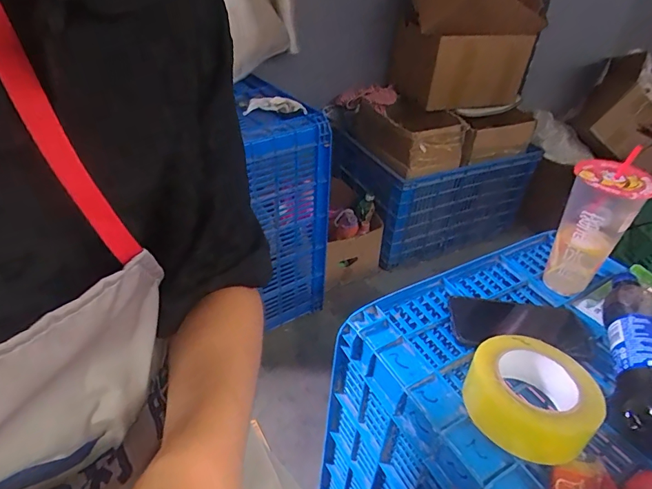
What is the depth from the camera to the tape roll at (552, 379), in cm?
44.2
